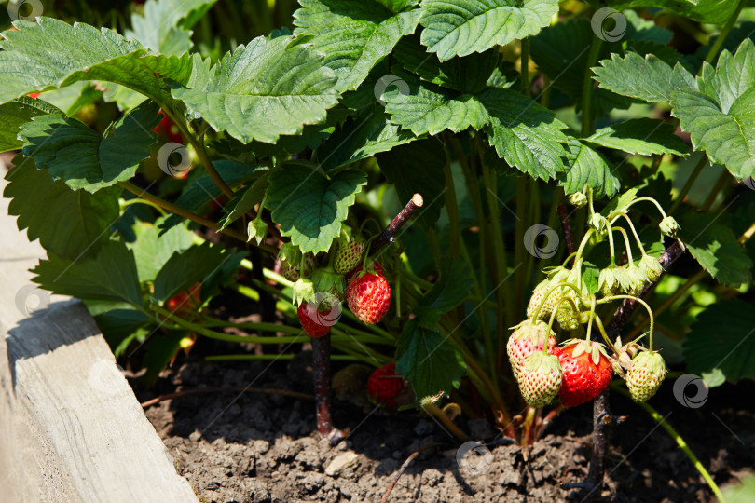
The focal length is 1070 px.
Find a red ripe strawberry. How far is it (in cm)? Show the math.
Pixel: (583, 372)
Opposite edges: (575, 405), (590, 342)
Span in the image = √((590 - 575)² + (405 - 342)²) = 65 px
Actual span ≈ 3.2 cm
Depth = focal length × actual span / span in the image = 1070 × 3.2 / 65 = 52.7 cm
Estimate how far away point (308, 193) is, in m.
0.531
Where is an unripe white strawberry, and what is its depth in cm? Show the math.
Pixel: (528, 342)
Opposite edges: (509, 361), (546, 323)
Span in the image = √((546 - 509)² + (361 - 323)²) = 53 px
Actual span ≈ 2.6 cm
Depth = focal length × actual span / span in the image = 1070 × 2.6 / 53 = 52.5 cm
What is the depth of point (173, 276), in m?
0.667
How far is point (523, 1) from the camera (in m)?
0.562
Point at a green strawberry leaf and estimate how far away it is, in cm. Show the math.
Pixel: (491, 113)
Opposite edges: (387, 92), (562, 146)
Span in the image = √((562 - 387)² + (146 - 92)²) = 183 px
Actual span ≈ 9.3 cm
Depth = focal length × actual span / span in the image = 1070 × 9.3 / 183 = 54.4 cm
